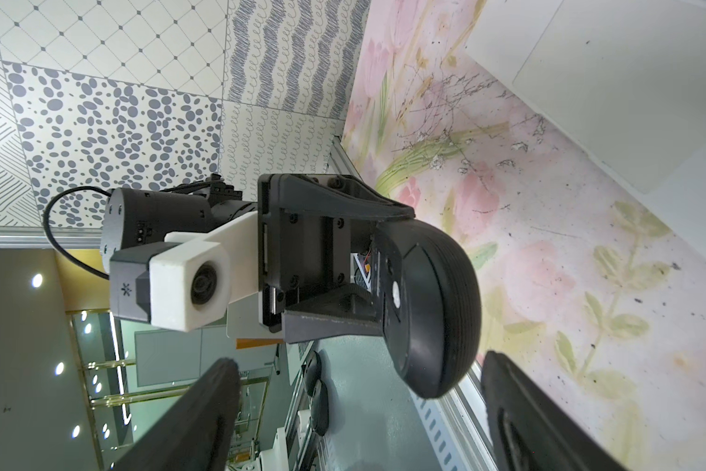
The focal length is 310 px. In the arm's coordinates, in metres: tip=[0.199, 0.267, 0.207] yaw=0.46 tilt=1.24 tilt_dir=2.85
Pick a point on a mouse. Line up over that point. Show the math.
Mouse: at (436, 297)
Where the gripper would land: (431, 362)
Error right in the picture ≈ 0.005 m
Error up in the picture ≈ 0.020 m
Picture right, in the arm's axes = (cos(yaw), sin(yaw)) = (cos(0.46), sin(0.46)) = (0.896, 0.444)
Picture up, in the arm's axes = (-sin(yaw), cos(yaw)) = (-0.444, 0.896)
Move = error right · picture right + error up · picture up = 0.005 · (0.896, 0.444) + 0.020 · (-0.444, 0.896) = (-0.004, 0.020) m
Target = tip + move = (0.199, 0.267) + (-0.004, 0.020) = (0.195, 0.287) m
Distance to move = √((-0.004)² + 0.020²) = 0.02040 m
Lined up already (within 0.02 m)? 0.02040 ≥ 0.02, so no
